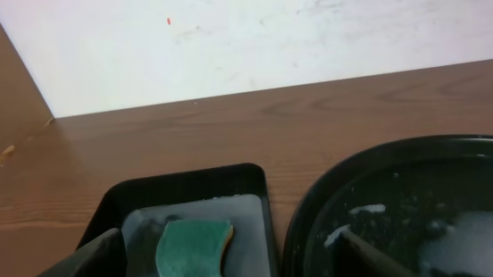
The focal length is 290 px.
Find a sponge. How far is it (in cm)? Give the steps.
Position in the image: (194, 258)
Edge pixels: (155, 261), (222, 261)
Span in pixels = 222 − 155 = 67 px
True span ≈ 6.1 cm
Distance from the camera = focal length × true span ÷ span in pixels = 290 × 6.1 ÷ 67 = 26.4 cm
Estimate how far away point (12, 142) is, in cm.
59.8
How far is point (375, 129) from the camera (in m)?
0.415
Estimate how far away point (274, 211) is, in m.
0.322
